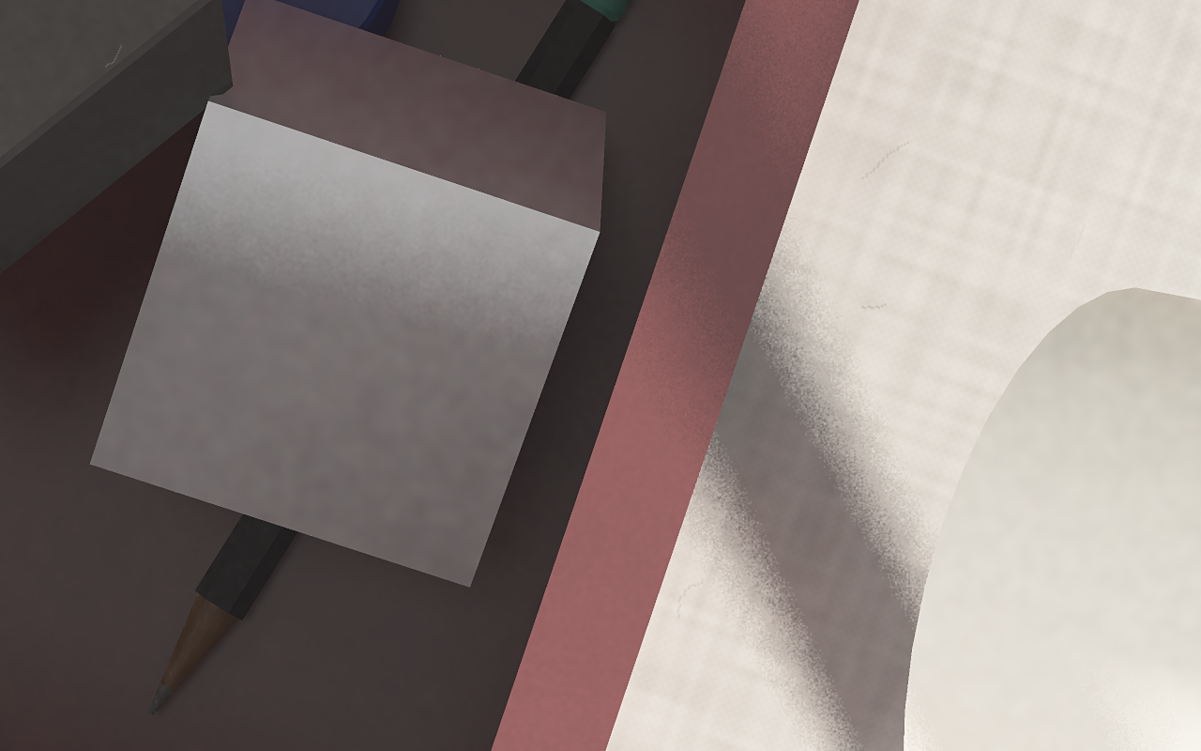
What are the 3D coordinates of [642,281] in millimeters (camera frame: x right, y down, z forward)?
(6, -14, 594)

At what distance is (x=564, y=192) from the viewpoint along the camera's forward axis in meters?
0.54

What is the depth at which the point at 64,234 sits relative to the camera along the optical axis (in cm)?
59.4

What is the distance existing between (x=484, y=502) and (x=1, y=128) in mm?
85

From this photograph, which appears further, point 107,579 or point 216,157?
point 107,579

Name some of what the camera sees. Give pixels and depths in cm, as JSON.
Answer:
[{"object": "cube", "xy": [358, 291], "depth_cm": 52.9}]

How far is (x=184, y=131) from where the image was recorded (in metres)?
0.59

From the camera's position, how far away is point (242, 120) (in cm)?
52.1

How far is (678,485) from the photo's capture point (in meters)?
0.42

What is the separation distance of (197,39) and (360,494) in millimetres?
67

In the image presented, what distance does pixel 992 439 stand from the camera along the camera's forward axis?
1.368ft

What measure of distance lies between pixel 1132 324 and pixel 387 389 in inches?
5.32

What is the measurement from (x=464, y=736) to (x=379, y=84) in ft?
0.33

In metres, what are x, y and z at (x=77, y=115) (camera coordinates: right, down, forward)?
(-0.063, -0.031, 0.498)

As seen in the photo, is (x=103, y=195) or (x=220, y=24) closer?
(x=220, y=24)

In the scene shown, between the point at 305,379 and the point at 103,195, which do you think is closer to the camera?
the point at 305,379

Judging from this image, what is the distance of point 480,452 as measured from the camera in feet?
1.76

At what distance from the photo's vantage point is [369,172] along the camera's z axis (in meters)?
0.52
